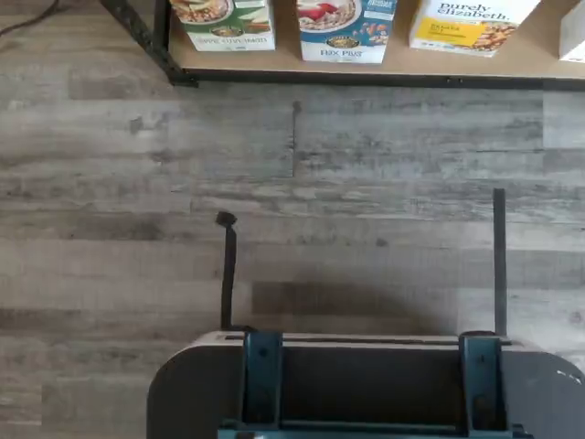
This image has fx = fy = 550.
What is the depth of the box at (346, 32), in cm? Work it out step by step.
True size ≈ 12.4 cm
Edges: (301, 32), (390, 32)
Apparent size = 390 - 301 = 89 px
Distance = focal length * true size / apparent size = 550 * 12.4 / 89 = 76.6 cm
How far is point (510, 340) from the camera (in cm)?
66.6
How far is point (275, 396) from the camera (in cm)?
59.4
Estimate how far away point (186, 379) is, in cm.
63.4
